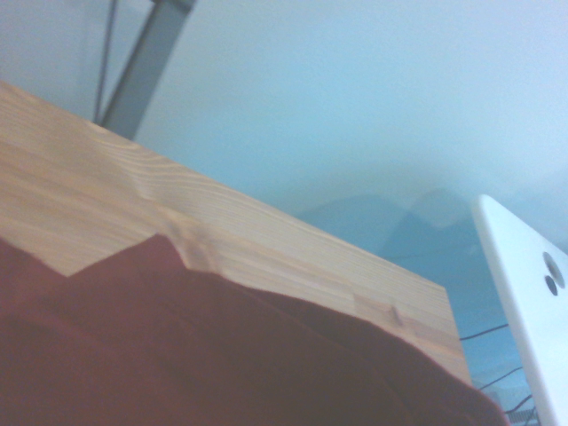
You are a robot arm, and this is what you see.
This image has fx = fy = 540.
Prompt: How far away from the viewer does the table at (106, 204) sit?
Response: It's roughly 0.325 meters from the lens.

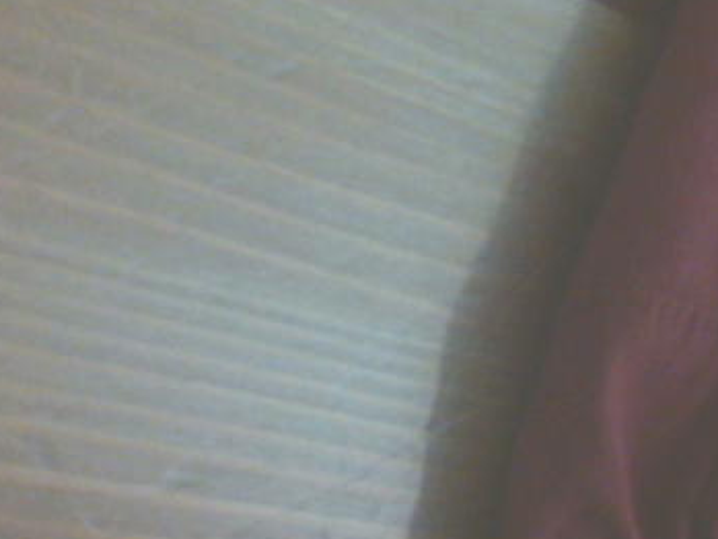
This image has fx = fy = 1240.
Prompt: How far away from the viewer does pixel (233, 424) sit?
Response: It's roughly 0.135 meters from the lens.

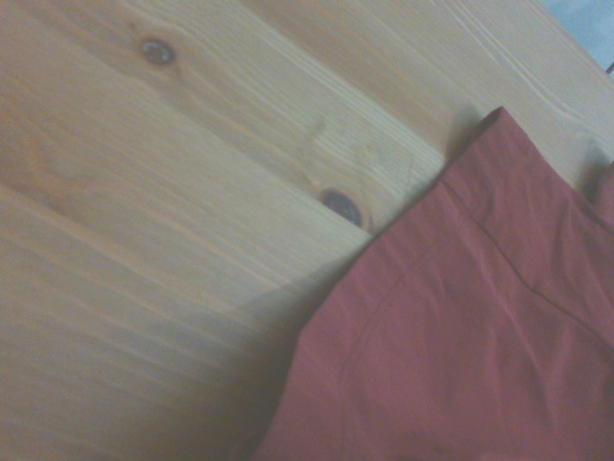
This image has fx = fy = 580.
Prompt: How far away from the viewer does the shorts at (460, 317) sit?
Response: It's roughly 0.228 meters from the lens.

